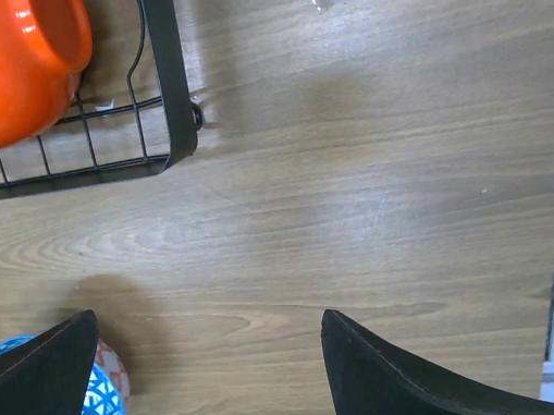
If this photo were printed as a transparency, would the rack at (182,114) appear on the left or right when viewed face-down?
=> right
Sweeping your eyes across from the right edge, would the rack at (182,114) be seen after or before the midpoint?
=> after
